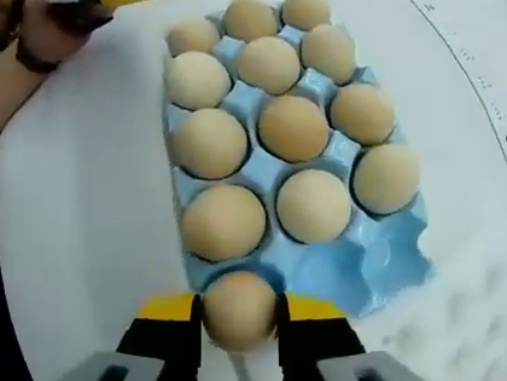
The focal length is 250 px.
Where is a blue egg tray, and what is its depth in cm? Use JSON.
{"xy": [359, 270], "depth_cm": 13.3}
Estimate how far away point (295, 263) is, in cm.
13.0
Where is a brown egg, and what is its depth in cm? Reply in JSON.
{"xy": [291, 123], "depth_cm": 13.3}
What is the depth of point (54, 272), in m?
0.169
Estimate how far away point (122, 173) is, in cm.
18.7
